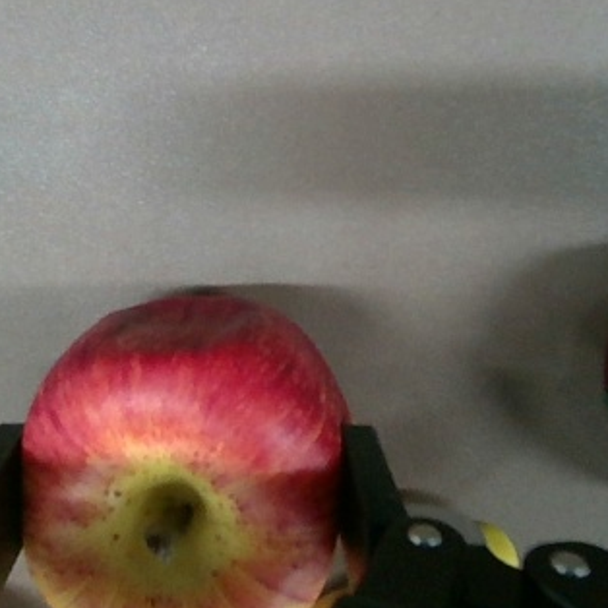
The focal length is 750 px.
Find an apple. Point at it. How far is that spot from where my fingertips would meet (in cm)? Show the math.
Where the fingertips would meet: at (183, 485), depth: about 16.4 cm
Apple: at (181, 473), depth: about 13.7 cm
Forward = object depth - fingertip depth = 13.7 - 16.4 = -2.7 cm
Right of the fingertips: about 0.1 cm
Down from the fingertips: about -1.3 cm
Distance = sqrt(forward^2 + right^2 + down^2) = sqrt((-2.7)^2 + 0.1^2 + (-1.3)^2) = 3.0 cm
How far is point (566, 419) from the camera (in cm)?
18.6
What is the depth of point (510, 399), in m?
0.187
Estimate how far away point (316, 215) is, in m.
0.189
